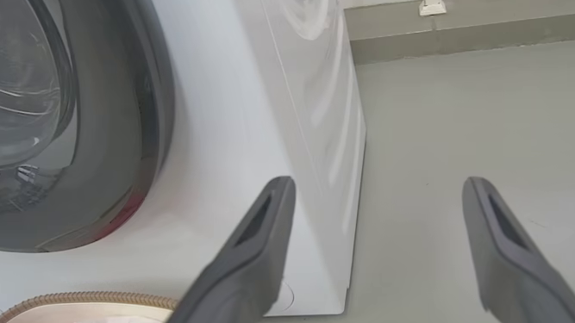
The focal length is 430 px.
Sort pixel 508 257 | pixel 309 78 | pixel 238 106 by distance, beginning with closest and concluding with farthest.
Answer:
pixel 508 257, pixel 238 106, pixel 309 78

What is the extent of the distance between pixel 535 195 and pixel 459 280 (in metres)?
0.228

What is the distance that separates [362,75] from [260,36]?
34.45 inches

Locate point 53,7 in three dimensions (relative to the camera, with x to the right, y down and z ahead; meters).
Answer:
(-0.177, -0.118, 0.352)

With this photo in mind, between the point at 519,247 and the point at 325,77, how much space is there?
0.536 m

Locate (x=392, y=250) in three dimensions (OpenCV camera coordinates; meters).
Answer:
(0.171, 0.147, 0.680)

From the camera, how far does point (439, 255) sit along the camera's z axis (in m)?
0.644

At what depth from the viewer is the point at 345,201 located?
65.5 centimetres

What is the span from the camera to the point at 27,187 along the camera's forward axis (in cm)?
50.0

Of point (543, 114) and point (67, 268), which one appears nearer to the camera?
point (67, 268)

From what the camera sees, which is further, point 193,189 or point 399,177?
point 399,177

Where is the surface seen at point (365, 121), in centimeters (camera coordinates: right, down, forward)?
(18.4, -9.5, 99.9)

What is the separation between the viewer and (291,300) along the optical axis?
0.569 meters

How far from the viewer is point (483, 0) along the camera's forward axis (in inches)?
48.32

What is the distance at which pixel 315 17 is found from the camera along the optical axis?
56.7 centimetres

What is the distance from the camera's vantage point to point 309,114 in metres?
0.503

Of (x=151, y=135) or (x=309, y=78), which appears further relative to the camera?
(x=309, y=78)

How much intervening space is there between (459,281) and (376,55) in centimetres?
81.1

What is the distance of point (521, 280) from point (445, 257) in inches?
24.22

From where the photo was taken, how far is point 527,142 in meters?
0.792

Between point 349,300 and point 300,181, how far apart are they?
274 mm

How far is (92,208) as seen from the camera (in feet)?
1.532

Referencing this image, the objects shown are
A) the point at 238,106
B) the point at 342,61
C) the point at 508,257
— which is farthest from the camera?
the point at 342,61
